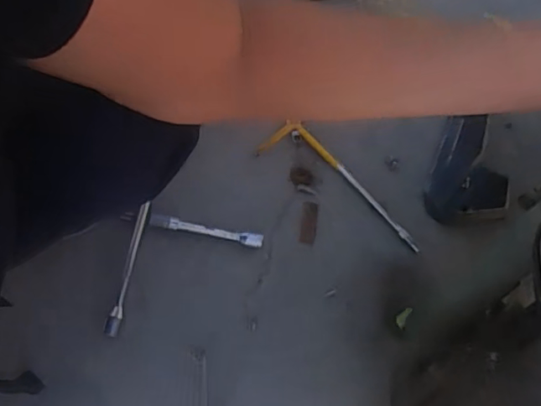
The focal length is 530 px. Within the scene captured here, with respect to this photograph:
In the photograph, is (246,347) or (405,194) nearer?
(246,347)

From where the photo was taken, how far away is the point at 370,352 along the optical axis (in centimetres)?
74.6

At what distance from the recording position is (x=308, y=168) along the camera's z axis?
0.82 metres

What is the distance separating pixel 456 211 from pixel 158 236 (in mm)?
459

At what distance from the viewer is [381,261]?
0.80 m

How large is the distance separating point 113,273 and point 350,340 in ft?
1.11

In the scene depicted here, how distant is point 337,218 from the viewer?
811mm

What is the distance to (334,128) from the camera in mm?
897

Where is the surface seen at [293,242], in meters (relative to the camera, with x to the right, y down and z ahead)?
(0.033, 0.058, 0.794)

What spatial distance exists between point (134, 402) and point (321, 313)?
0.900 ft

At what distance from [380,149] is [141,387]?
20.28 inches

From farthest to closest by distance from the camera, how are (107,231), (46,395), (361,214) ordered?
(361,214), (107,231), (46,395)

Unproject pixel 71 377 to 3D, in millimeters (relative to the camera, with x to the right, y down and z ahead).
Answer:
(-253, 220, 684)

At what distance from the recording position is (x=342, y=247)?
79.8 cm

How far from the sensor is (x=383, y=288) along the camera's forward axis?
0.79 m

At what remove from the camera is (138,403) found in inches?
27.33

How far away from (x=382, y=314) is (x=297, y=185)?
221 mm

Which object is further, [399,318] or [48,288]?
[399,318]

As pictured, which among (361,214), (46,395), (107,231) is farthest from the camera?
(361,214)

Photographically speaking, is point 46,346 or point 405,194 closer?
point 46,346

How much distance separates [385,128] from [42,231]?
60.6 cm

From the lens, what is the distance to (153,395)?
0.70 meters

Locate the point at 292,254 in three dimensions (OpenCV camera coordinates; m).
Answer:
(0.031, 0.074, 0.788)
